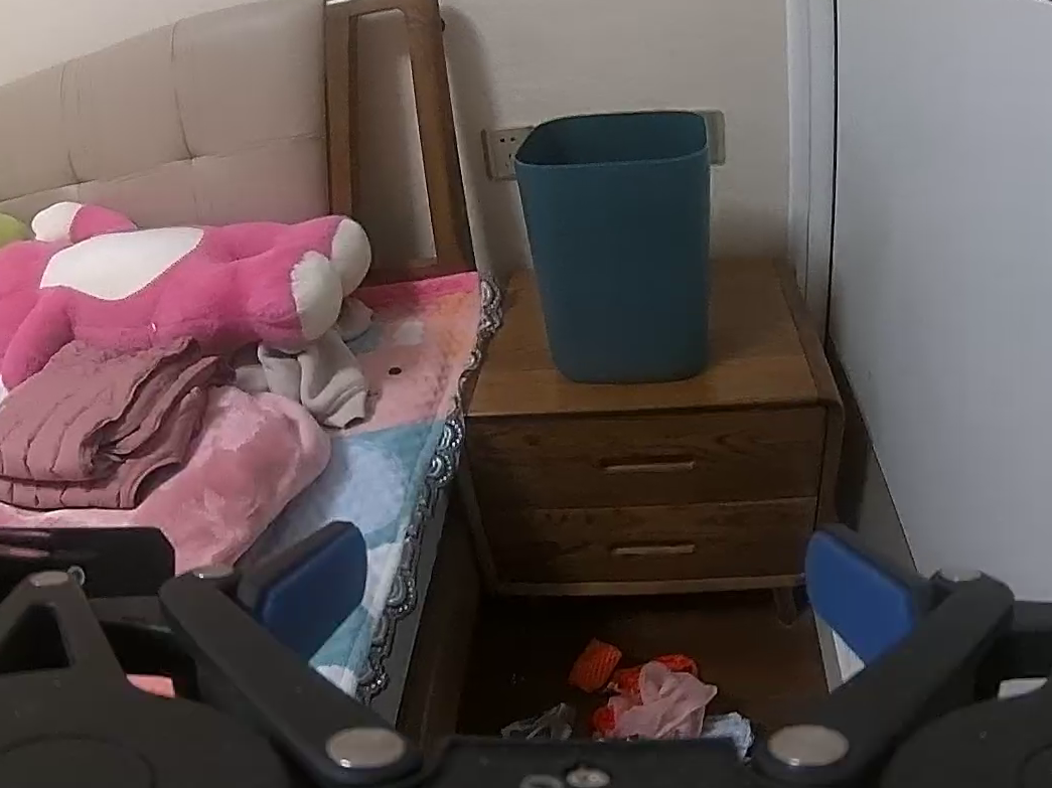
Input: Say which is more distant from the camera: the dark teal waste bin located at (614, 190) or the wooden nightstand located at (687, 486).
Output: the wooden nightstand
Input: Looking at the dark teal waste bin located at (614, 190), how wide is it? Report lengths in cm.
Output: 19.4 cm
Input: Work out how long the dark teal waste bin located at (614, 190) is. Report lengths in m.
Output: 0.337 m
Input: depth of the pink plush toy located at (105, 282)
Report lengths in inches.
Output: 30.7 in
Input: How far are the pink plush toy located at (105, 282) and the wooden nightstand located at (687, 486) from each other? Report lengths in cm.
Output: 78.9 cm
